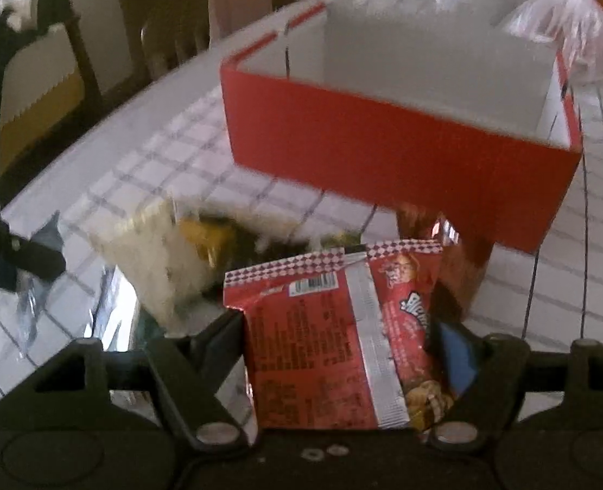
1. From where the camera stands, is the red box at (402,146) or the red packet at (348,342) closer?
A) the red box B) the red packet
B
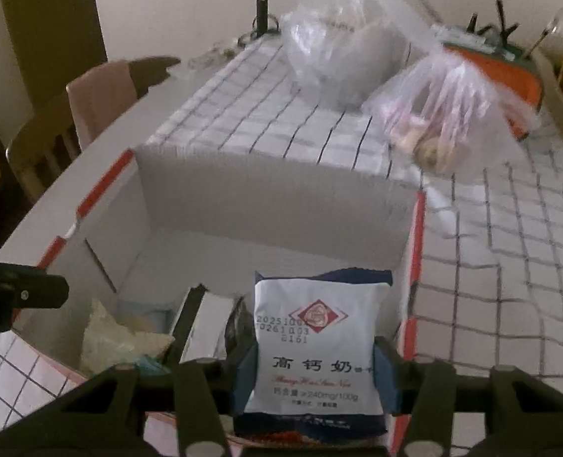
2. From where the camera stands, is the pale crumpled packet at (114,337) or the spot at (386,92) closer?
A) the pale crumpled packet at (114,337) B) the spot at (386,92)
A
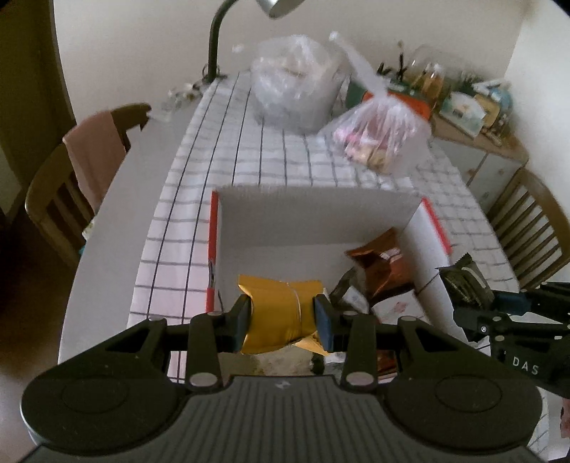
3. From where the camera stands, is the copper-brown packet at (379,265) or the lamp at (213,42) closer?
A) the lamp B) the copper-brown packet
B
